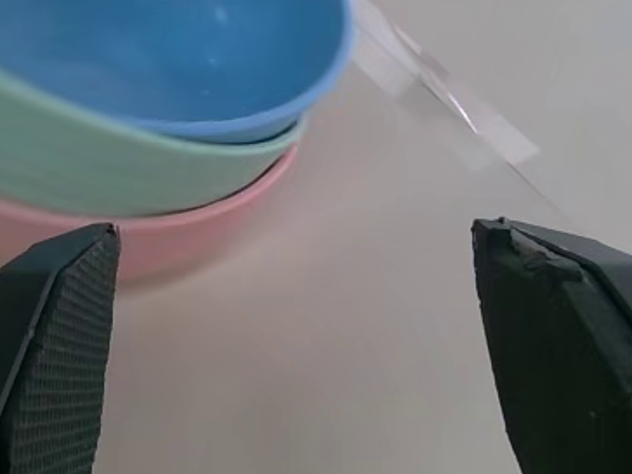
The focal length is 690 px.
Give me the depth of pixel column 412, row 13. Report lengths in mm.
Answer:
400 millimetres.
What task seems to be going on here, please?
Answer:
Stacking or unstacking bowls
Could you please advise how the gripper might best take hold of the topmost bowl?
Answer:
Gently pinch its rim
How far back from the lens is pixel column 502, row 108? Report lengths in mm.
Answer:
380 millimetres.
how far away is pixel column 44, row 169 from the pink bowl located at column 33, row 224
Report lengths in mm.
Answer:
17 millimetres.
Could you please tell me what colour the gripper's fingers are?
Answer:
Black
